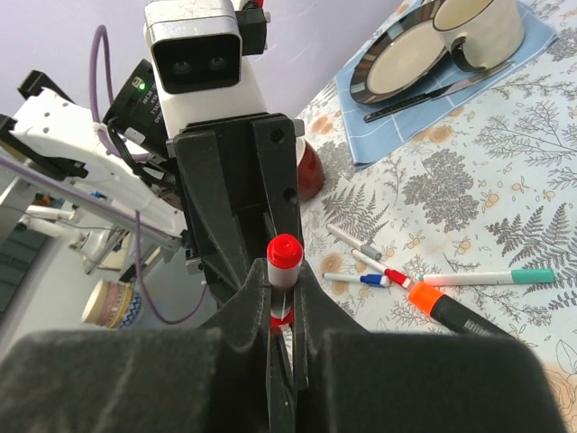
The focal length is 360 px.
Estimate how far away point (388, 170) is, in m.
0.527
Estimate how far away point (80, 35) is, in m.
0.711
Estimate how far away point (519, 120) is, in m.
0.405
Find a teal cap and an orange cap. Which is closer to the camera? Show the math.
Teal cap: at (521, 275), depth ~ 31.4 cm
Orange cap: at (424, 295), depth ~ 36.5 cm
Depths: 31.4 < 36.5
Closer to the camera: teal cap
